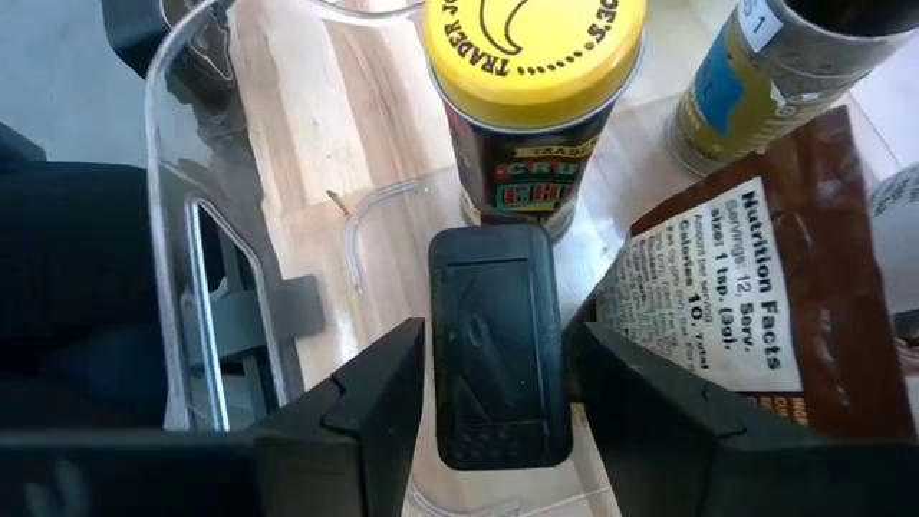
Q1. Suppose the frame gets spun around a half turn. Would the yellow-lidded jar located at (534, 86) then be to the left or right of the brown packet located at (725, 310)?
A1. right

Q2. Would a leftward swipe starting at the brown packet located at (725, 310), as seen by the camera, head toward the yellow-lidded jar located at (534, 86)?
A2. yes

